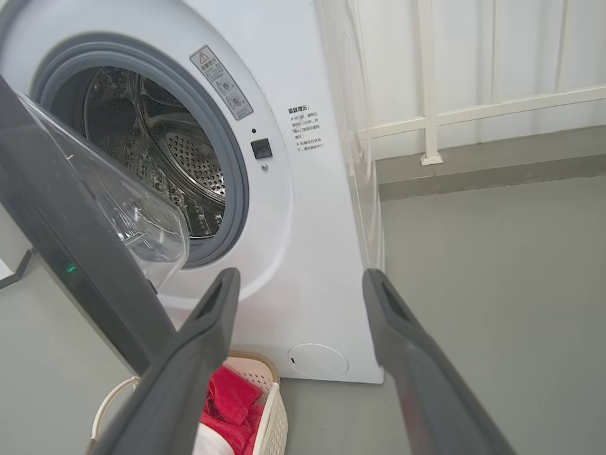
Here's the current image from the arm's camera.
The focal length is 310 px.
[request] Give me the depth of the white railing at (519,102). Reply in plain English.
[reply] Close to 36.3 in.
[request] Let me know the depth of the steel drum at (165,158). Reply in plain English.
[reply] Depth: 27.5 in.
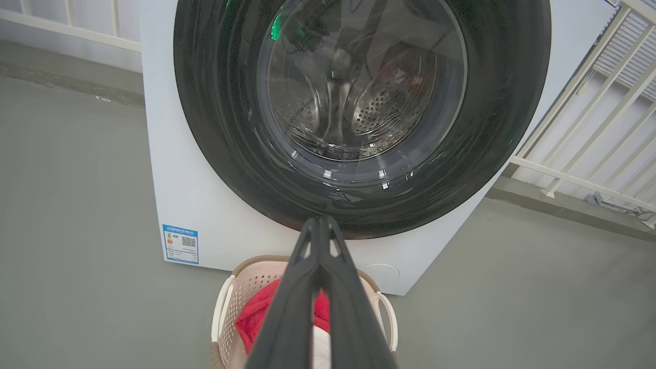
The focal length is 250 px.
[request] Give me the depth of the machine at (194,204). Reply in plain English.
[reply] Close to 17.0 in.
[request] Let me know the depth of the white railing at (589,128). Reply in plain English.
[reply] Depth: 44.7 in.
